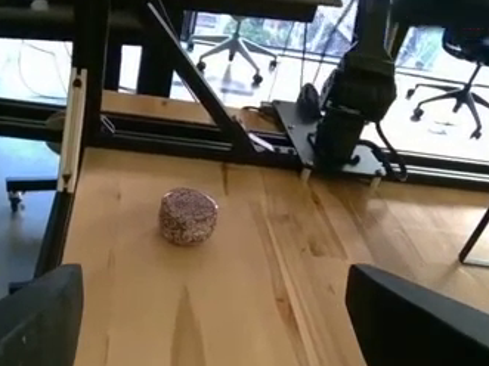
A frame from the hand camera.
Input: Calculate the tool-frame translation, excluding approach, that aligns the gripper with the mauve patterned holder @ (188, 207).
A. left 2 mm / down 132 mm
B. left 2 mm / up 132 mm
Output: A.
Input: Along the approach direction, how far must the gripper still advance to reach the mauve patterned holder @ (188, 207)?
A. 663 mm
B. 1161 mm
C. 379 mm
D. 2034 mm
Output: C.
